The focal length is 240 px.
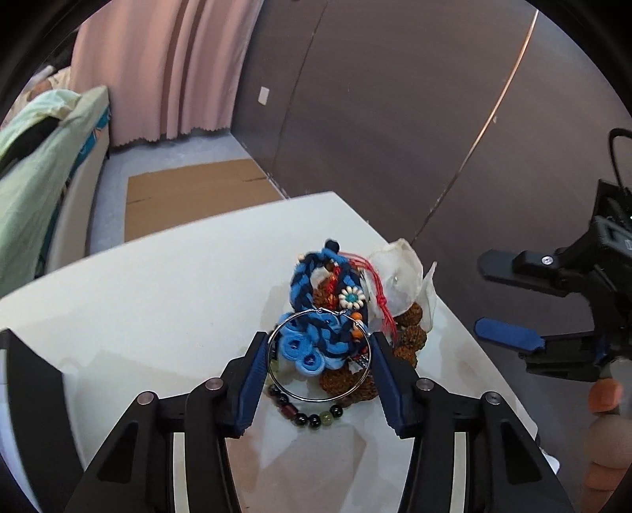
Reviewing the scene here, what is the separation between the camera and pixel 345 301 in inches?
4.81

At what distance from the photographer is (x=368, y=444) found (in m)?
0.12

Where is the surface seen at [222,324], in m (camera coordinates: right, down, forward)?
(-0.060, 0.031, 0.142)

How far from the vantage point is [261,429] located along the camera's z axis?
4.31 inches

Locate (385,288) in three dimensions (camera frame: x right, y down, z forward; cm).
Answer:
(4.4, 0.9, 15.3)

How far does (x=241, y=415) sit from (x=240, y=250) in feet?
0.45

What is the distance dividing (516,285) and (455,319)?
0.12m

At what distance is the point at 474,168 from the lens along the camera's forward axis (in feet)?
1.33

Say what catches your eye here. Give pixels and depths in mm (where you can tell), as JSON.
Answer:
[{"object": "green blanket", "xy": [28, 166]}, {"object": "pink curtain", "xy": [166, 71]}, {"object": "white table", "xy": [158, 300], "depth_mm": 136}]

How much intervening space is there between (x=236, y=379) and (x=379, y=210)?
0.65 meters

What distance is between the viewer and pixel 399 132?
1.712ft

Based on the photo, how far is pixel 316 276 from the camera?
0.14 meters

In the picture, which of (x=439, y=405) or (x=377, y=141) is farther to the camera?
(x=377, y=141)

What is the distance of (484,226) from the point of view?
42.7 cm

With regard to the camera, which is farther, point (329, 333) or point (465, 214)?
point (465, 214)

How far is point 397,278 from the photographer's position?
0.15m

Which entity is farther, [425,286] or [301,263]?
[425,286]

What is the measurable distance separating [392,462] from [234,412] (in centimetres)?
11.2
